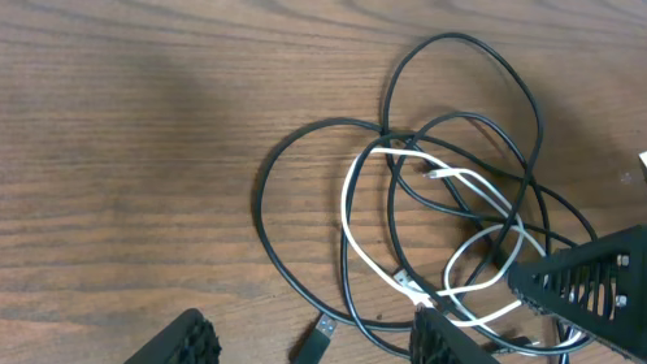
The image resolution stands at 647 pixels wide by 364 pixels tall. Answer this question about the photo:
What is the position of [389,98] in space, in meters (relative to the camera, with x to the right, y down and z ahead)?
(0.054, -0.070, 0.355)

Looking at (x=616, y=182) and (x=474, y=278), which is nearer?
(x=474, y=278)

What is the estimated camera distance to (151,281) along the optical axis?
25.6cm

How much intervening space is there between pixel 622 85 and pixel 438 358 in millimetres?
511

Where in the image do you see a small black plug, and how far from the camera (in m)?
[312,343], 0.268 m

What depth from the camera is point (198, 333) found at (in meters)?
0.09

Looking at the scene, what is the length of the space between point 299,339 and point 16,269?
0.569ft

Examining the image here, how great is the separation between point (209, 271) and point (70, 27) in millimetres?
197

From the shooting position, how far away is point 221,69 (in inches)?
12.52

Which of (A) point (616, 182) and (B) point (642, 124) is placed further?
(B) point (642, 124)

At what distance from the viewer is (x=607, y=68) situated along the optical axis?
1.541 ft

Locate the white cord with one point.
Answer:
(346,217)

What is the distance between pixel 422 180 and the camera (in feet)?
1.13

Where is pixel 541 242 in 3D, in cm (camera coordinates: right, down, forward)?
(18.5, 5.2, 36.3)

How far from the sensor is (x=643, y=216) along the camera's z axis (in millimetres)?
412

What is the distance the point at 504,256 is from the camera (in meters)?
0.35

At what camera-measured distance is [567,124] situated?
42.0 cm

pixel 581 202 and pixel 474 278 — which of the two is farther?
pixel 581 202

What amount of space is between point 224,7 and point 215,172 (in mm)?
141
